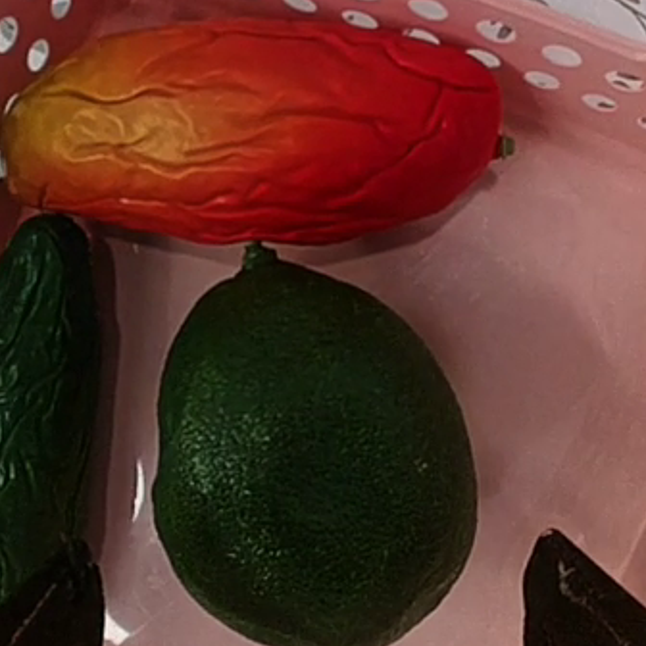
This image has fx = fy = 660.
### From the viewpoint of someone looking back toward the camera, is the long green cucumber at [12, 508] left of the red-orange pepper at [247, 129]?
No.

### If a person looks straight into the lens, is the long green cucumber at [12, 508] on their left side relative to the red-orange pepper at [247, 129]?
No.

